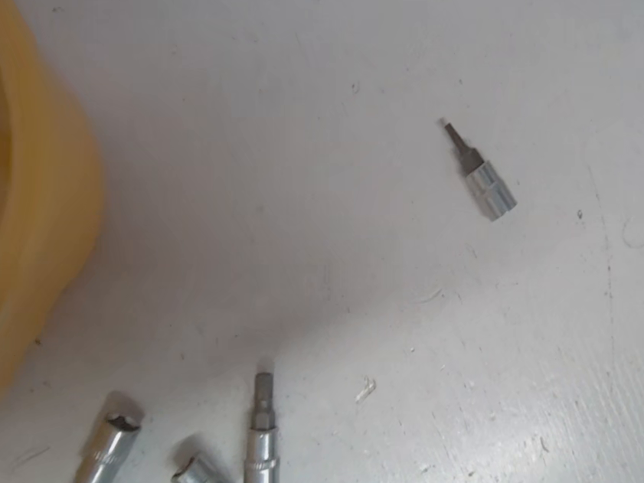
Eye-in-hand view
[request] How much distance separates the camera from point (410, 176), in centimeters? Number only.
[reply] 17.7
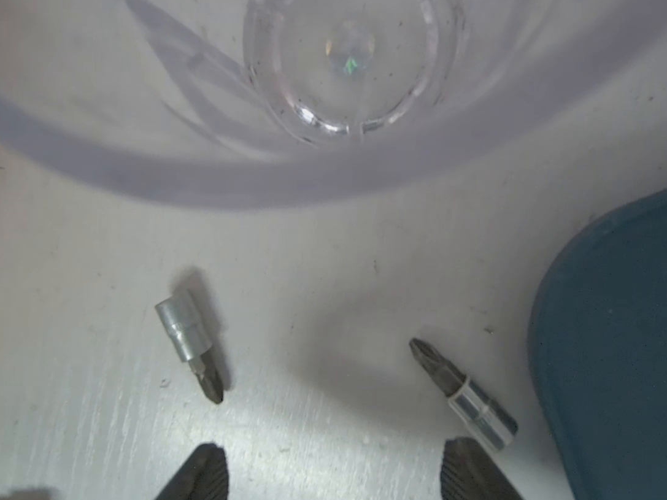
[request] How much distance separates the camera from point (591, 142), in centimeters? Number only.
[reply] 11.7
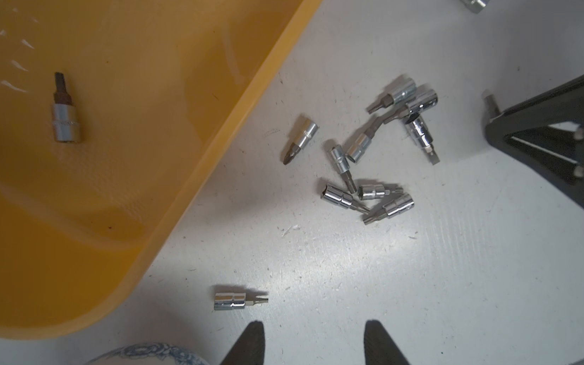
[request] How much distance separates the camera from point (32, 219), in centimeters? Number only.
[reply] 14.5
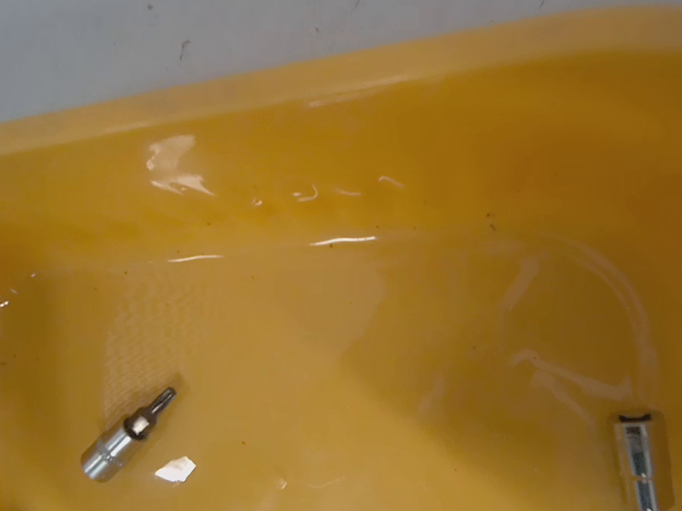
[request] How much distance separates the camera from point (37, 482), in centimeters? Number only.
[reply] 15.7
